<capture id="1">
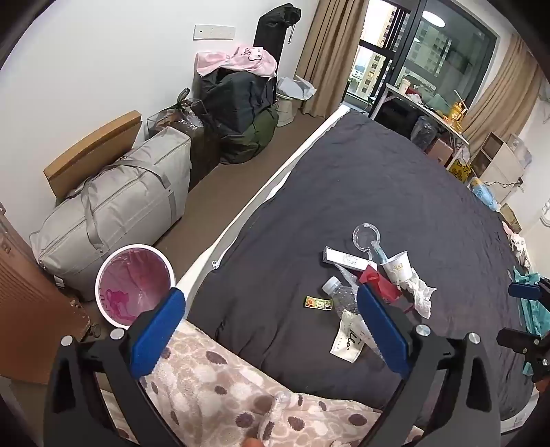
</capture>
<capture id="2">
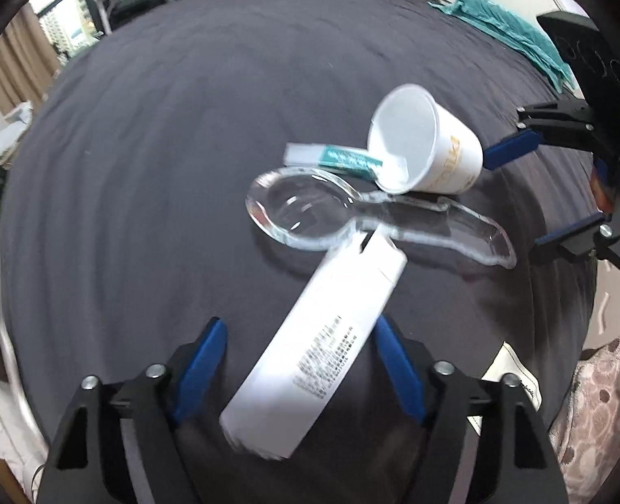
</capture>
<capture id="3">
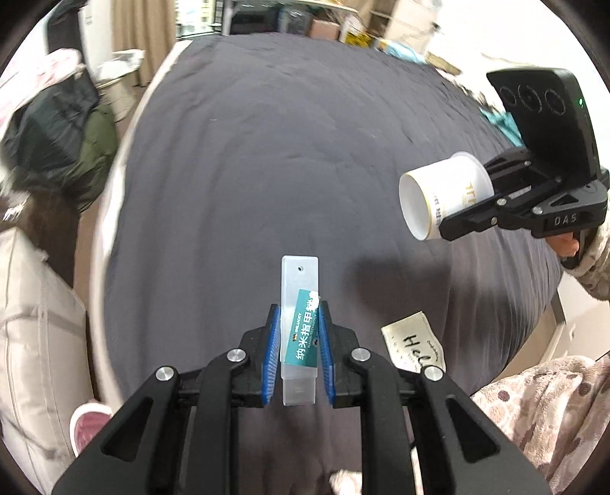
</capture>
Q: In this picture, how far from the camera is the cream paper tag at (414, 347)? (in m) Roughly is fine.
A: 0.20 metres, roughly.
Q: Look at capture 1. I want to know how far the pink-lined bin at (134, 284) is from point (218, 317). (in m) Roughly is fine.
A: My estimate is 0.54 metres.
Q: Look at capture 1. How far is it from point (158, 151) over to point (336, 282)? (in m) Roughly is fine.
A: They're about 0.70 metres apart.
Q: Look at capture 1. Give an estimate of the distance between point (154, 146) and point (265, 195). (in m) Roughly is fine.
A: Roughly 0.52 metres.
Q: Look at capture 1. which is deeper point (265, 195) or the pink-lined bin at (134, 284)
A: My answer is the pink-lined bin at (134, 284).
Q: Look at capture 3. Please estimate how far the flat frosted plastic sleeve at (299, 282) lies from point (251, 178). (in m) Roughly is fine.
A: About 0.18 metres apart.
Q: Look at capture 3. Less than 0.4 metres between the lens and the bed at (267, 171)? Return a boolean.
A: True
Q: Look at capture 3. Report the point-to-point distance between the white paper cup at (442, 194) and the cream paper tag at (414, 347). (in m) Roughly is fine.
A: ~0.15 metres
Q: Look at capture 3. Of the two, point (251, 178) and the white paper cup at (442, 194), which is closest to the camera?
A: the white paper cup at (442, 194)
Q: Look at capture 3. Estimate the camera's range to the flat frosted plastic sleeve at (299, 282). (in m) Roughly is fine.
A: About 0.13 metres.
